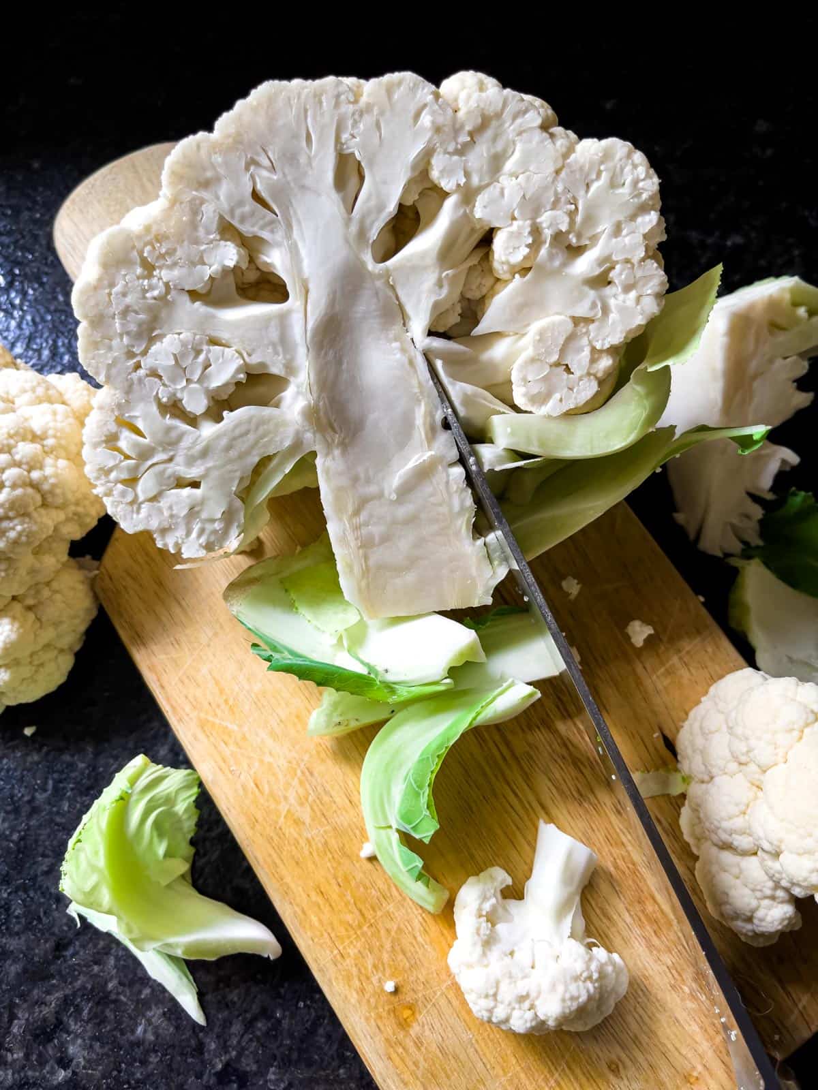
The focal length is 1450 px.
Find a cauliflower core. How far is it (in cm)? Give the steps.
Location: (358, 313)
Edge pixels: (92, 470), (637, 152)
Apparent span = sqrt((637 - 92)**2 + (470 - 152)**2) = 631 px
Actual span ~ 17.0 cm
Depth = focal length * actual span / apparent span = 1450 * 17.0 / 631 = 39.1 cm
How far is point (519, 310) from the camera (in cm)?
39.2
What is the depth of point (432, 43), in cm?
51.3
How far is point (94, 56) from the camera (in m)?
0.509
